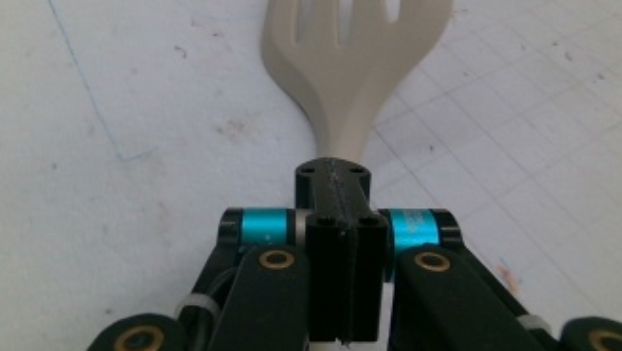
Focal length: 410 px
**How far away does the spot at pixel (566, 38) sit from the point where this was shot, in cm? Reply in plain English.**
The spot at pixel (566, 38) is at a depth of 20.6 cm.

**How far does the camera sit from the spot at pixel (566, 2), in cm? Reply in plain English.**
The spot at pixel (566, 2) has a depth from the camera of 22.4 cm.

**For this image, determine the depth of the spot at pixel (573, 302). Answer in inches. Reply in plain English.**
The spot at pixel (573, 302) is at a depth of 5.2 in.

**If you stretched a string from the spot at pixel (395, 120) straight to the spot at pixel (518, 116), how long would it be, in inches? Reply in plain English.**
Measured in 3D, the distance from the spot at pixel (395, 120) to the spot at pixel (518, 116) is 2.1 in.

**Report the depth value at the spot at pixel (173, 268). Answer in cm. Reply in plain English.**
The spot at pixel (173, 268) sits 12.5 cm from the camera.

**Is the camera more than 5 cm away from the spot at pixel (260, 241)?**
Yes

